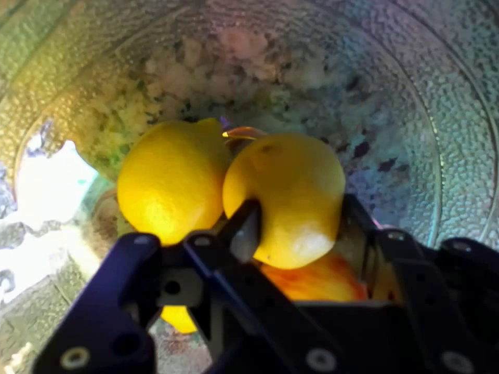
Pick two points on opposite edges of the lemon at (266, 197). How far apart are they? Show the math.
True span ≈ 5.0 cm
Endpoints: (223, 190), (340, 209)
Span in pixels = √((340 − 223)² + (209 − 190)²) = 119 px
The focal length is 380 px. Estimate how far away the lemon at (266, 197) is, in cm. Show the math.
Distance = focal length × true span / span in pixels = 380 × 5.0 / 119 = 16.0 cm
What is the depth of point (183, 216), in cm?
17.0
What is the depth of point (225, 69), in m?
0.215
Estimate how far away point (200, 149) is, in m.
0.174
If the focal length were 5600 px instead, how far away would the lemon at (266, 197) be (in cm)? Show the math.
Distance = focal length × true span / span in pixels = 5600 × 5.0 / 119 = 235.3 cm
